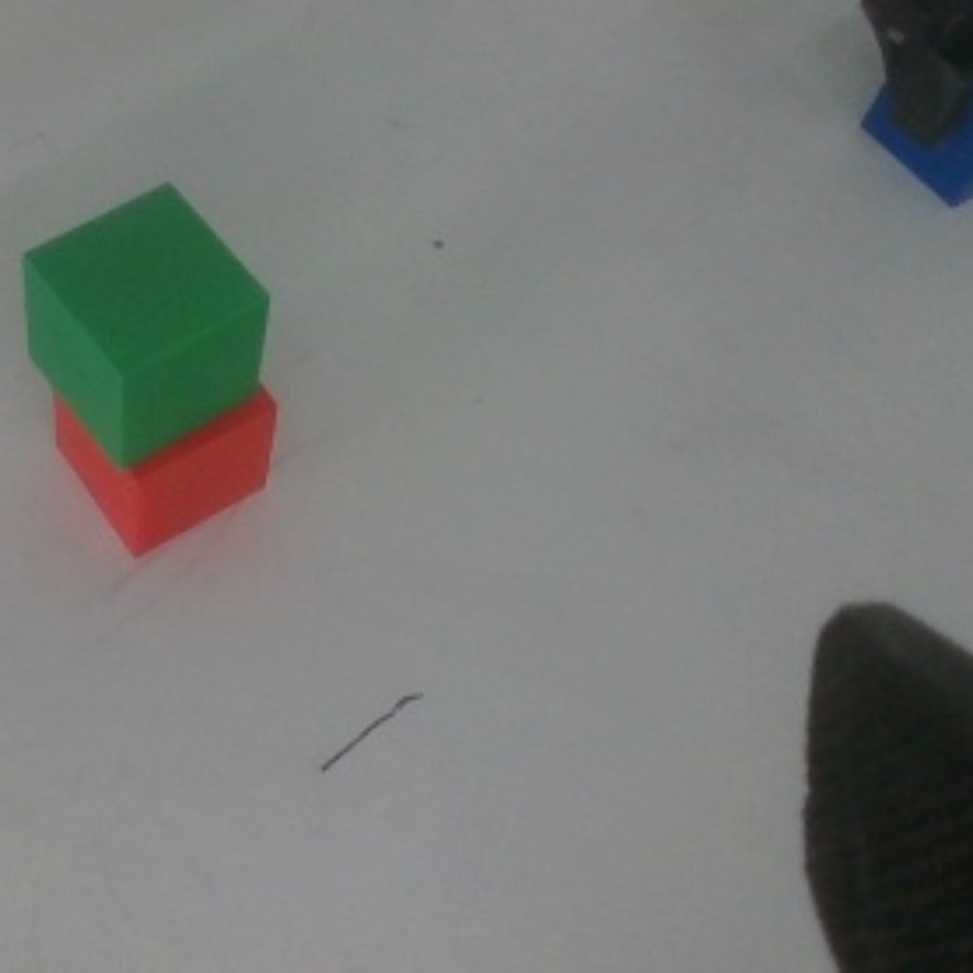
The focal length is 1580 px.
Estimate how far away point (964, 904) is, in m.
0.097
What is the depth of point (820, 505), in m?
0.538
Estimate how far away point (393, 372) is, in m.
0.566
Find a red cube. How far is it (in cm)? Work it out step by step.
Location: (204, 470)
Edge pixels: (83, 476), (268, 470)
Size in the image = √((268 − 83)² + (476 − 470)²) = 185 px
Physical size ≈ 6.0 cm
Distance from the camera = focal length × physical size / size in the image = 1580 × 6.0 / 185 = 51.2 cm
